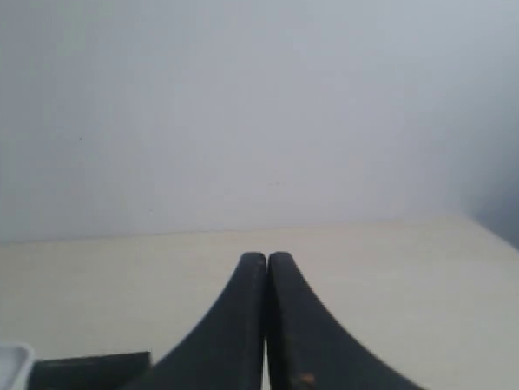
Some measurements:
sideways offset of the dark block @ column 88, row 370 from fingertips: left by 14.1 centimeters
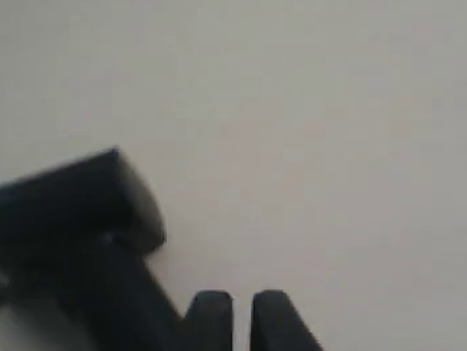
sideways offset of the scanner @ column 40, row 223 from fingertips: left by 8.8 centimeters
